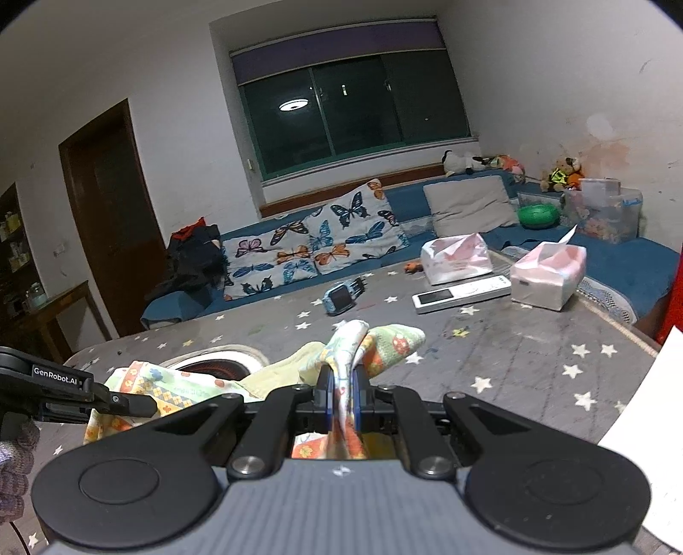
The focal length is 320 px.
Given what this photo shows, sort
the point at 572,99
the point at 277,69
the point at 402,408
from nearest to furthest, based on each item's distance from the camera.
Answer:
the point at 402,408
the point at 572,99
the point at 277,69

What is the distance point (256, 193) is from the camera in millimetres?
2316

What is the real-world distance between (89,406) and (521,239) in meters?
1.825

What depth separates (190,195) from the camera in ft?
6.751

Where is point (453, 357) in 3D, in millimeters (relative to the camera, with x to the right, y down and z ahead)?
(128, 71, 345)

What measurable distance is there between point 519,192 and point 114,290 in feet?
11.096

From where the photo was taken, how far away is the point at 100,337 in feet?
7.832

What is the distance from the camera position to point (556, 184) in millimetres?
1572

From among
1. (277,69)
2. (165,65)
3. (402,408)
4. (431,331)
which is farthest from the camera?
(277,69)

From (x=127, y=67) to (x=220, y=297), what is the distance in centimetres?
207.8

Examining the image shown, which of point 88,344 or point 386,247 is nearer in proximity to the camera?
point 386,247

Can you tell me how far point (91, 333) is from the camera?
2359 millimetres

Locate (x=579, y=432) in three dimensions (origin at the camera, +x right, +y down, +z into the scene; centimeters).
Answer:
(19.9, 11.4, 19.1)

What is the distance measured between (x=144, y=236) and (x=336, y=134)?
1.894m

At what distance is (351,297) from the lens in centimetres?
55.0

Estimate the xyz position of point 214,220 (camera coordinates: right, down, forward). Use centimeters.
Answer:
(-93.6, -54.8, 214.9)

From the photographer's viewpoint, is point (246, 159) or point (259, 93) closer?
point (246, 159)

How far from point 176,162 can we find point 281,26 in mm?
1566

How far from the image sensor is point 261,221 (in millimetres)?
2146

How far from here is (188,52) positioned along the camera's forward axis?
1640 millimetres

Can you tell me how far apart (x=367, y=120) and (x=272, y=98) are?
902 millimetres

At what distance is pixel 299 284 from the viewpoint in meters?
1.796
